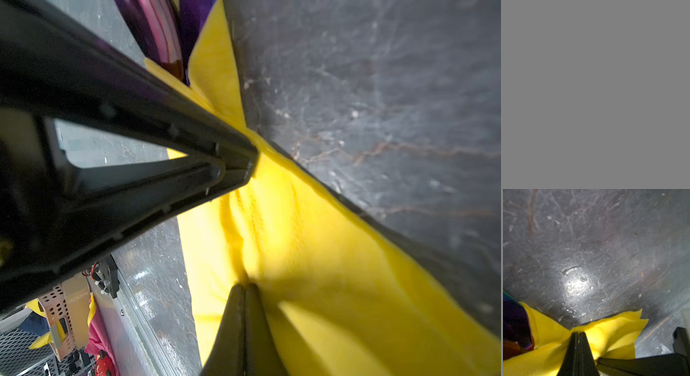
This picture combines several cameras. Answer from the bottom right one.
Find the distance between the napkin seen at [613, 331] and the camera. No need to be exact. Say it as you would aloud.
One hundred nineteen millimetres

If I'm looking through this camera, how far away is point [542, 313]? No need to be exact. Say it as you would aloud.
Seventy-two millimetres

what's the real distance point [651, 321] to the napkin seen at [613, 331]
No need to be exact. Say it as you would aloud.
Seventy-three millimetres

i need the depth for point [597, 271]
No need to be exact. Say it as you would aloud.
Eighty-two millimetres

I'd like to know which is nearer the camera: point [603, 369] or point [541, 341].
Point [541, 341]

How much is the distance from point [503, 287] to point [603, 369]? No need to be exact. Say it as you would aloud.
One hundred twenty-three millimetres

Tell me which of point [669, 195] and point [503, 287] is more distant from the lens.
Point [669, 195]

